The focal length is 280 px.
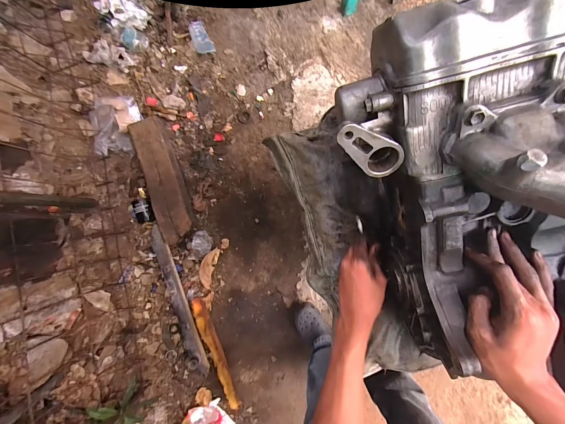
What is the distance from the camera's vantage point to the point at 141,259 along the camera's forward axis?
1.024 meters

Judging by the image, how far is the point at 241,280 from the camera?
1058 mm

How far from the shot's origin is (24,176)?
746mm

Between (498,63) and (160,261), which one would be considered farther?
(160,261)

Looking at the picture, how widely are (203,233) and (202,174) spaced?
22.9cm

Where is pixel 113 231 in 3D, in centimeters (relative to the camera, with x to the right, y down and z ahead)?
(-60.2, 7.1, 98.2)

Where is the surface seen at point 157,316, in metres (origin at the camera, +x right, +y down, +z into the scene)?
(-0.459, 0.382, 1.010)

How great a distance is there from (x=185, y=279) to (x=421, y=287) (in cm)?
89.5

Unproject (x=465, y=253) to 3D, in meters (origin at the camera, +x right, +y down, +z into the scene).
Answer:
(0.213, 0.048, 0.321)

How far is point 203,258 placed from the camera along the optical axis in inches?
40.94

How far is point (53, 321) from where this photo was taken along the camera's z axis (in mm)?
769

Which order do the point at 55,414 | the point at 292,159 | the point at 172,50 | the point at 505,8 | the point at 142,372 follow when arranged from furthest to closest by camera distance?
1. the point at 172,50
2. the point at 142,372
3. the point at 55,414
4. the point at 292,159
5. the point at 505,8

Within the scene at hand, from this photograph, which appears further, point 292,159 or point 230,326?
point 230,326

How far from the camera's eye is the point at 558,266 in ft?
1.015

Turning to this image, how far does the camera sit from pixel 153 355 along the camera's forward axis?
3.251ft

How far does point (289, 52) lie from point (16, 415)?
4.478 feet

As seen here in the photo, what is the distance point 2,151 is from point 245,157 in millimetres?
684

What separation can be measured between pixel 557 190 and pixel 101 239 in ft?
3.714

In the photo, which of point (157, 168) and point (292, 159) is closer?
point (292, 159)

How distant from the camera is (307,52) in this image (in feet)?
3.586

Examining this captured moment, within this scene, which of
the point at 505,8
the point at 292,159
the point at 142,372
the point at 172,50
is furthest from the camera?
the point at 172,50

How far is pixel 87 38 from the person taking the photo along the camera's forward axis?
1022mm

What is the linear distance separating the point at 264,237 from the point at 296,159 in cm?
58.4
